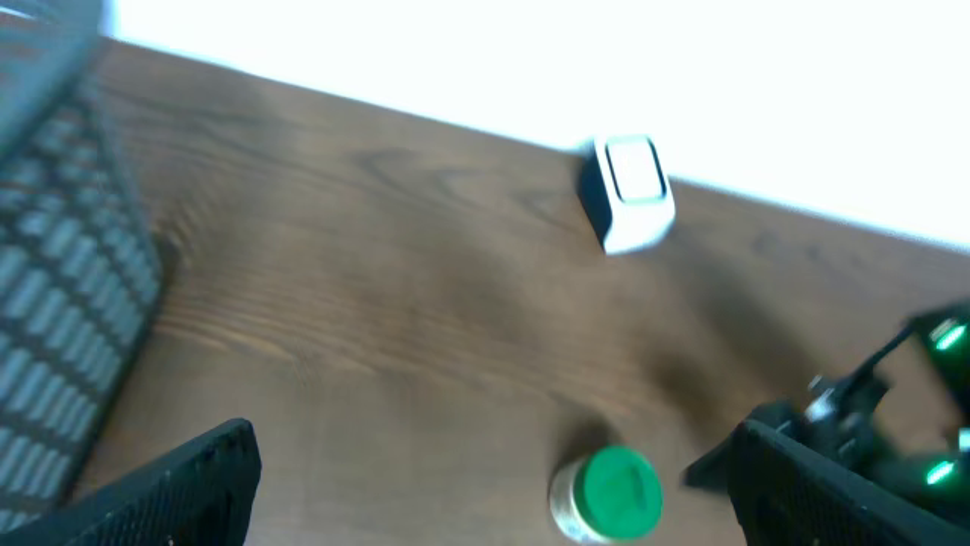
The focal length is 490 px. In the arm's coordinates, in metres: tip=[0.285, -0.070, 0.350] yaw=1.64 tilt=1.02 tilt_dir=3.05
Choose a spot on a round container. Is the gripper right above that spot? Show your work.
Round container: at (603, 490)
Spot straight below the gripper: (373, 540)
Offset right in the picture ≈ 0.163 m
Offset up in the picture ≈ 0.032 m
Picture right, in the arm's axes = (cos(yaw), sin(yaw)) = (cos(1.64), sin(1.64)) = (-0.069, 0.998)
Picture up, in the arm's axes = (-sin(yaw), cos(yaw)) = (-0.998, -0.069)
Move = offset right × picture right + offset up × picture up = 0.163 × (-0.069, 0.998) + 0.032 × (-0.998, -0.069) = (-0.043, 0.160) m
New position = tip + move = (0.285, -0.070) + (-0.043, 0.160) = (0.242, 0.090) m
Distance to move = √((-0.043)² + 0.160²) = 0.166 m
Lined up (within 0.02 m)? 0.166 ≥ 0.02, so no
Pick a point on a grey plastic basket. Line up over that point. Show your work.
Grey plastic basket: at (79, 257)
Spot straight below the gripper: (373, 540)
Offset right in the picture ≈ -0.198 m
Offset up in the picture ≈ 0.136 m
Picture right, in the arm's axes = (cos(yaw), sin(yaw)) = (cos(1.64), sin(1.64)) = (-0.069, 0.998)
Picture up, in the arm's axes = (-sin(yaw), cos(yaw)) = (-0.998, -0.069)
Move = offset right × picture right + offset up × picture up = -0.198 × (-0.069, 0.998) + 0.136 × (-0.998, -0.069) = (-0.122, -0.207) m
New position = tip + move = (0.285, -0.070) + (-0.122, -0.207) = (0.163, -0.277) m
Distance to move = √((-0.122)² + (-0.207)²) = 0.240 m
Lined up before moving (within 0.02 m)? 0.240 ≥ 0.02, so no
